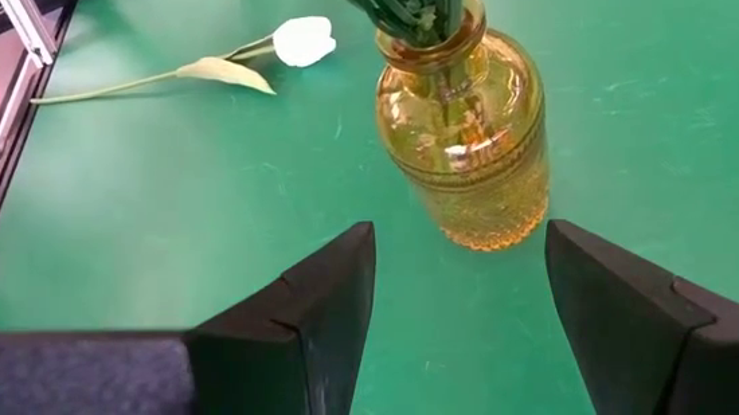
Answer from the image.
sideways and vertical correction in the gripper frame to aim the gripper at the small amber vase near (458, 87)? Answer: It's 0.1 inches to the right and 1.3 inches up in the gripper's frame.
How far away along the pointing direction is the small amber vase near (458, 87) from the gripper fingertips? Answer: 1.7 inches ahead.
